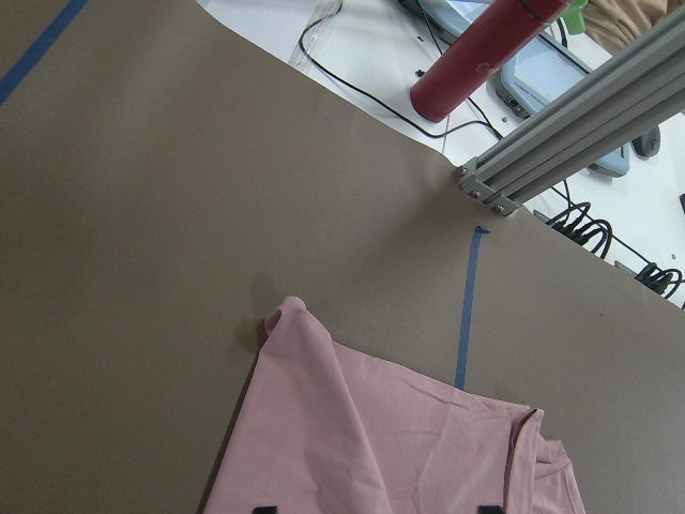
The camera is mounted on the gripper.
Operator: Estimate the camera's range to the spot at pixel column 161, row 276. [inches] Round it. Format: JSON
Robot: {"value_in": 13}
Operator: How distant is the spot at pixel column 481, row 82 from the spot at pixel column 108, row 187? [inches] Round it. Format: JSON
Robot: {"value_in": 19}
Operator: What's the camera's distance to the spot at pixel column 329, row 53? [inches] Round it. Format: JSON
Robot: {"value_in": 26}
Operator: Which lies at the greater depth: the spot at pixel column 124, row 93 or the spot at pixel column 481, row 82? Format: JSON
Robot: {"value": "spot at pixel column 481, row 82"}
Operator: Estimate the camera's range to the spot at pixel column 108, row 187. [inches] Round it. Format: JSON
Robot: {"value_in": 13}
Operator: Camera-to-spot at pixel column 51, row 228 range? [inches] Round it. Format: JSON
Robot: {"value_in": 12}
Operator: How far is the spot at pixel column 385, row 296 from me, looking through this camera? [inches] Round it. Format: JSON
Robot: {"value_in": 17}
